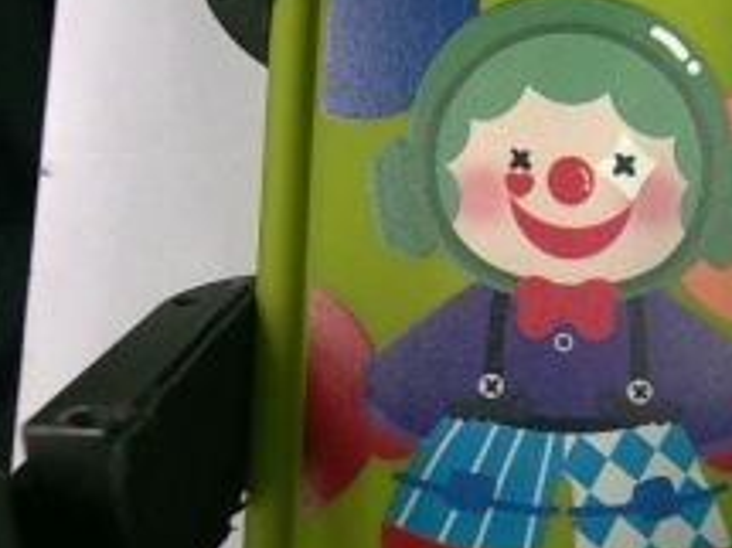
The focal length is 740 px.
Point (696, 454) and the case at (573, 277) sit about 1 inch from each other.
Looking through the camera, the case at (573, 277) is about 3 inches away.
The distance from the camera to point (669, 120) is 3 inches.
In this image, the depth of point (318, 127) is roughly 3 inches.
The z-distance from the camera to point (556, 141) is 3 inches.
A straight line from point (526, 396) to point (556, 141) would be 1 inch long.
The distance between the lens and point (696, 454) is 3 inches.
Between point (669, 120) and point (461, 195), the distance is 1 inch.
